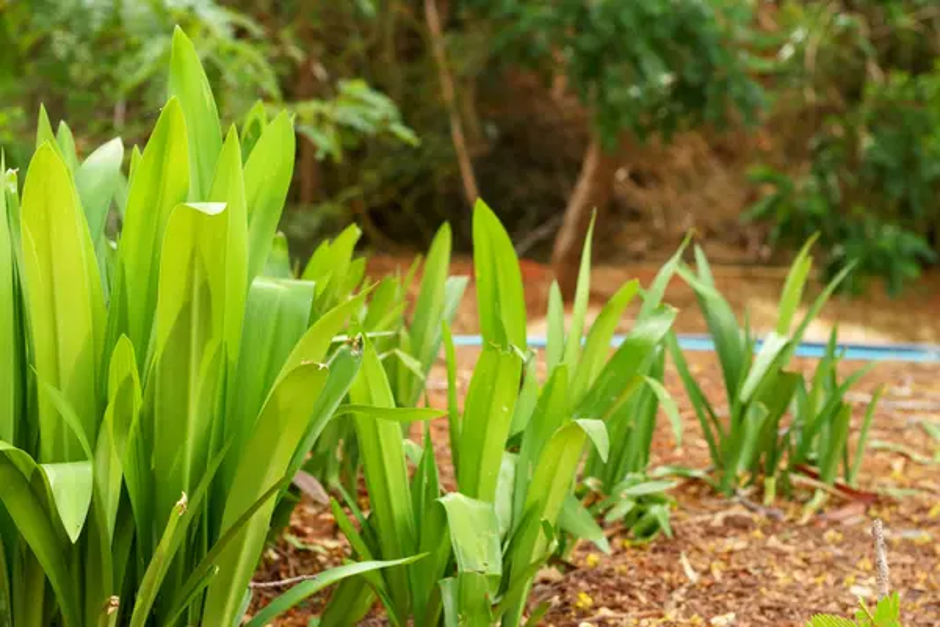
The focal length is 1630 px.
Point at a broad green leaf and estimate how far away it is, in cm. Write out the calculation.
Pixel: (188, 345)
Opposite edges: (160, 524), (201, 204)
Size in the image = √((201 − 160)² + (524 − 204)²) = 323 px
Physical size ≈ 31.4 cm
Distance from the camera = focal length × physical size ÷ size in the image = 1630 × 31.4 ÷ 323 = 158.5 cm
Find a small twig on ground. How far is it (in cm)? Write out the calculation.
Pixel: (881, 560)
Opposite edges: (878, 519), (884, 596)
Size in the image = √((884 − 878)² + (596 − 519)²) = 77 px
Physical size ≈ 7.6 cm
Distance from the camera = focal length × physical size ÷ size in the image = 1630 × 7.6 ÷ 77 = 160.9 cm
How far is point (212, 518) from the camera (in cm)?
168.4
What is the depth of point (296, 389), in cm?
156.7
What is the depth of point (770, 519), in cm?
239.4
